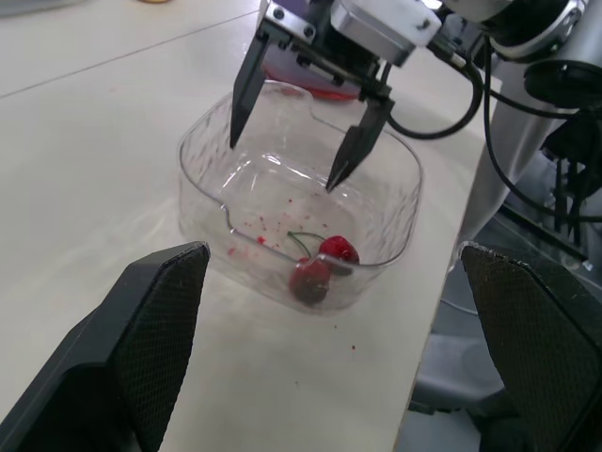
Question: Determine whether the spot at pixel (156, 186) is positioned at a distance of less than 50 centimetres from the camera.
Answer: Yes.

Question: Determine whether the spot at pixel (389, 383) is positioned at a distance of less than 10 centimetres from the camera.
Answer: No.

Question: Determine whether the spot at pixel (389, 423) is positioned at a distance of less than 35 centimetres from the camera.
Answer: Yes.

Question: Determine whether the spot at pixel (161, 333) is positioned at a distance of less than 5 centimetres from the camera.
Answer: No.

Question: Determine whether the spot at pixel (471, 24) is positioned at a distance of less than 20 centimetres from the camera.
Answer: No.

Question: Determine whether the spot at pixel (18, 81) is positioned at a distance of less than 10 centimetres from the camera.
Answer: No.

